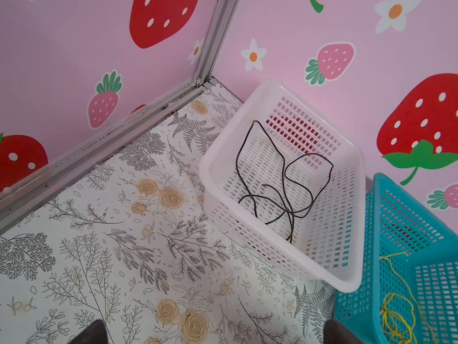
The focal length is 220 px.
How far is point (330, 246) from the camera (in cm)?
36.4
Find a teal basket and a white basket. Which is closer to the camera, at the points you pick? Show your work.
Teal basket: at (439, 273), depth ≈ 48.0 cm
White basket: at (324, 255), depth ≈ 36.3 cm
Comparison: 36.3 < 48.0
Answer: white basket
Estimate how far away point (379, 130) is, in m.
0.503
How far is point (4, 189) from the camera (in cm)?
30.6
